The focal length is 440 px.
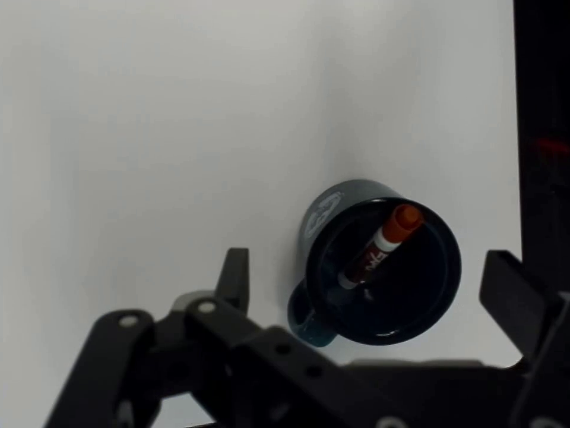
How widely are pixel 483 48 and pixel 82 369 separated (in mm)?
356

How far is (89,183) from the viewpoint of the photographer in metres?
0.351

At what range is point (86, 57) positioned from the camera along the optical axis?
32.8cm

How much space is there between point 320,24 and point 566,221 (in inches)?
39.37

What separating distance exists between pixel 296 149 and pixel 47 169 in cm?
19.9

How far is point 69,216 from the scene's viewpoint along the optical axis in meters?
0.356

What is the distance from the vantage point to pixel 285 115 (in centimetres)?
34.5

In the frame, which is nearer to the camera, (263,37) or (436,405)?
(436,405)

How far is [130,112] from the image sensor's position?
0.339m

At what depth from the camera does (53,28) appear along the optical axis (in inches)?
12.65

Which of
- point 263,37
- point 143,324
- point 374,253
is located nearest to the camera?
point 143,324

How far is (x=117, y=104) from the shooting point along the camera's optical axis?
33.7 centimetres

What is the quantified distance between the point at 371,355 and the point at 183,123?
0.268 metres

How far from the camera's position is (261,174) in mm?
356

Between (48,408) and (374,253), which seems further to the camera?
(48,408)

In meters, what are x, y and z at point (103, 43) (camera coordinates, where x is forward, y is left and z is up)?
(0.326, 0.136, 0.128)

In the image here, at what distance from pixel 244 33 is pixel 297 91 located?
0.058 metres

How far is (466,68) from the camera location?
0.344 meters

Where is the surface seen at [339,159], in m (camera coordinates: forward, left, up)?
(0.356, -0.045, 0.044)

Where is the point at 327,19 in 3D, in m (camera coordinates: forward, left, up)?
(0.329, -0.032, 0.146)

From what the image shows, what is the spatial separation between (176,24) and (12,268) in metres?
0.242

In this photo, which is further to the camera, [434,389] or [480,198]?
[480,198]

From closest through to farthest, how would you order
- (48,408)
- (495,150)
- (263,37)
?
(263,37)
(495,150)
(48,408)
